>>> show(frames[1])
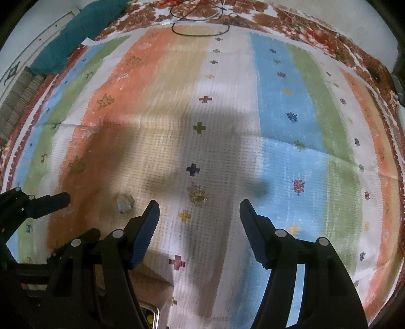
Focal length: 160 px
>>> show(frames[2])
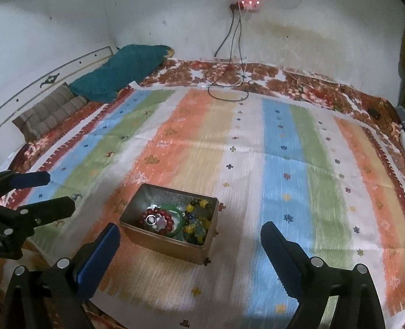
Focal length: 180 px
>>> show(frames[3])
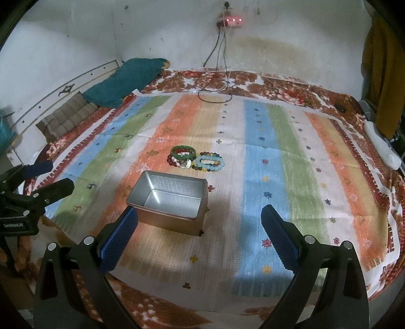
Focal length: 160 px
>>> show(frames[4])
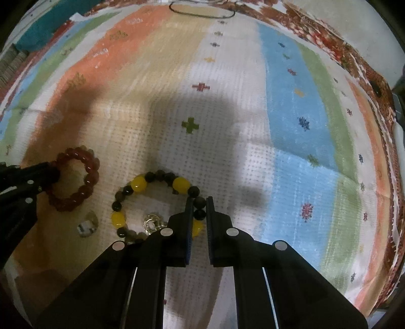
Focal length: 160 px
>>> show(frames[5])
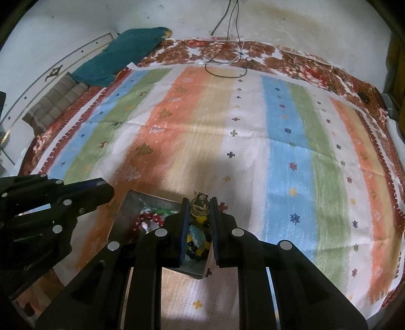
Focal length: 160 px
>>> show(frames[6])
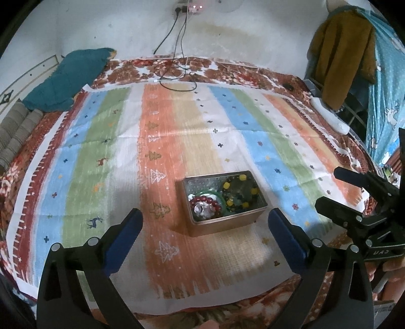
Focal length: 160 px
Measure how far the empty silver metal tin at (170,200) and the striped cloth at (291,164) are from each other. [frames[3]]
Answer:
0.354 m
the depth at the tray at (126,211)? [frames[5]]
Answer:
Roughly 0.215 m.
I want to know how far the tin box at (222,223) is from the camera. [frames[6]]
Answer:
I'd estimate 0.245 m.
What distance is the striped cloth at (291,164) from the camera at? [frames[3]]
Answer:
About 0.409 m.
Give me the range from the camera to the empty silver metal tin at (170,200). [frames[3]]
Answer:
About 0.340 m.
